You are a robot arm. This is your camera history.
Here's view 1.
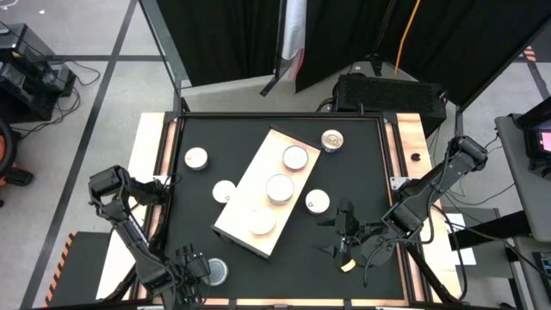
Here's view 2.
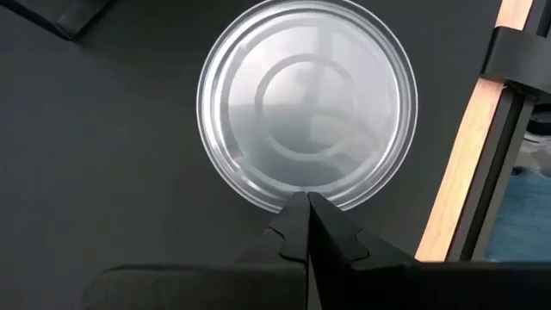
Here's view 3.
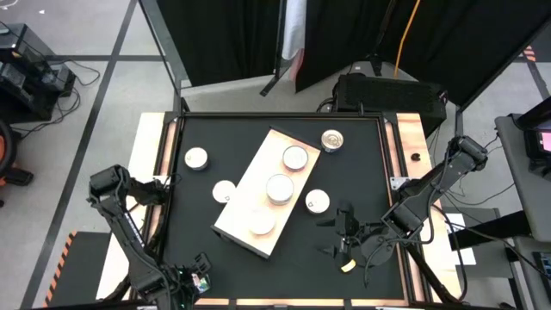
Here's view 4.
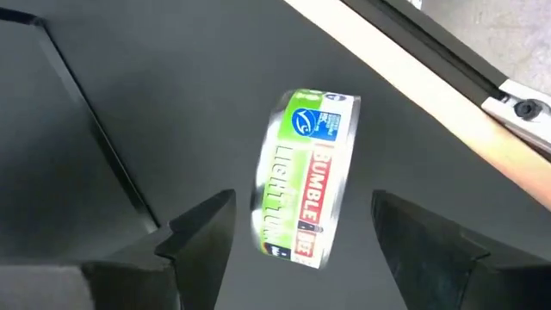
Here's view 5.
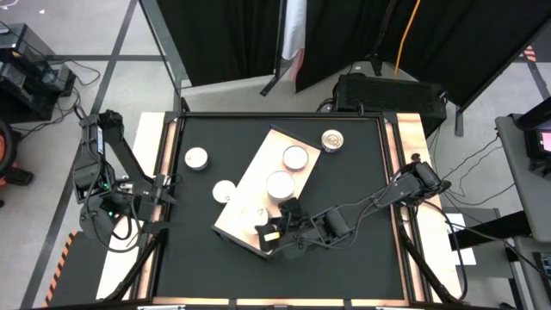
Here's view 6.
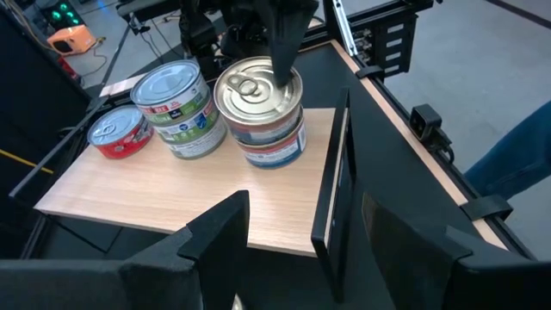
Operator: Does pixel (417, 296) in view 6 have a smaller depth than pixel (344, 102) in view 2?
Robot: Yes
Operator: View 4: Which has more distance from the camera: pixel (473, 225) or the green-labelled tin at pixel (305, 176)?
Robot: Pixel (473, 225)
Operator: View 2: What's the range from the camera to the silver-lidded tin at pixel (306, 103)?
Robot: 13.1 cm
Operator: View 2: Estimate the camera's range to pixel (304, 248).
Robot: 6.3 cm
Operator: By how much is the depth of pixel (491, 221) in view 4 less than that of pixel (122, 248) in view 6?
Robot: 31.8 cm
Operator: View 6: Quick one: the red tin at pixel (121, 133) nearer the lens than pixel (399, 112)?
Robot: Yes
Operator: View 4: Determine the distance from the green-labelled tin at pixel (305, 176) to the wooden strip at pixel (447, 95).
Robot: 11.3 cm
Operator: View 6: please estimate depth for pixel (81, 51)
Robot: 396.5 cm
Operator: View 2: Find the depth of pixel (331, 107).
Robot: 13.2 cm
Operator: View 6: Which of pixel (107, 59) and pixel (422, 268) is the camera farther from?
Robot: Pixel (107, 59)
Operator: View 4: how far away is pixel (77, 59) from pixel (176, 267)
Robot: 21.9 cm
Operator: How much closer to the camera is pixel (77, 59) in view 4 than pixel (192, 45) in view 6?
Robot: 51.4 cm
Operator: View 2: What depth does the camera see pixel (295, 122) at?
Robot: 13.2 cm
